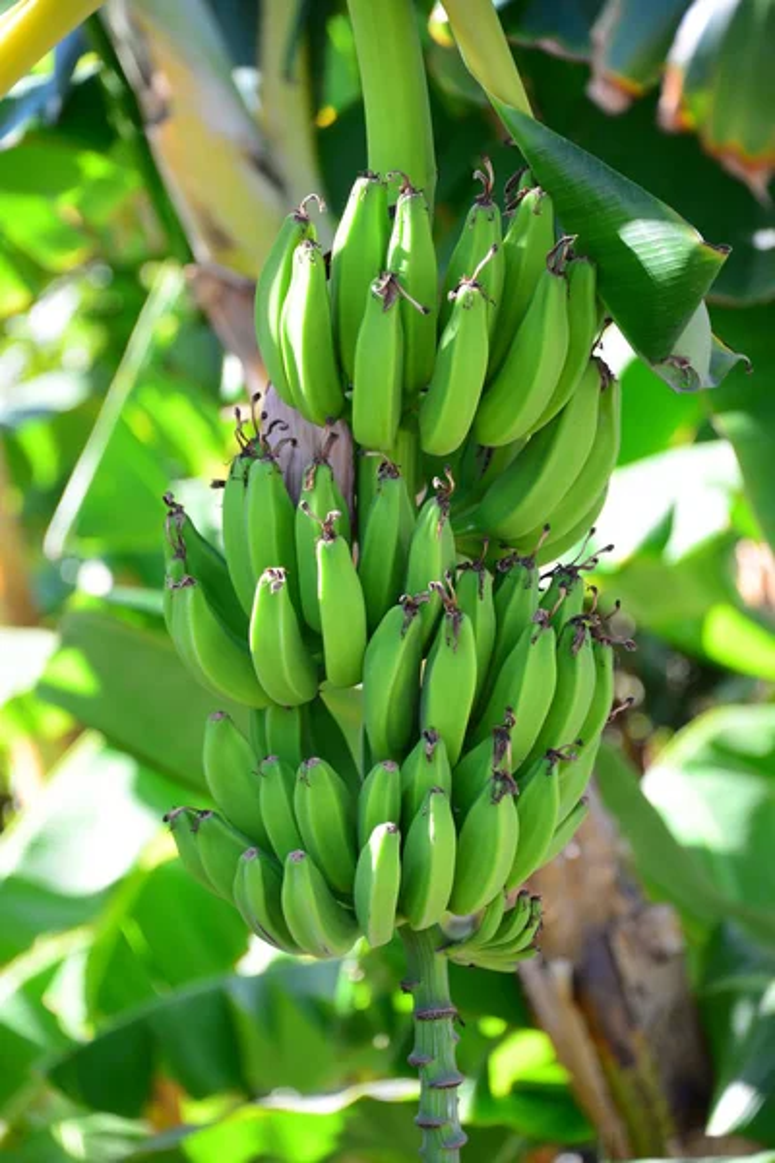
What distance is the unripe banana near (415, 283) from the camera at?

146.2 cm or so.

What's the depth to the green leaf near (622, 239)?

The green leaf near (622, 239) sits about 140.5 cm away.

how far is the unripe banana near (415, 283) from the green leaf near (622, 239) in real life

They're about 15.2 cm apart.

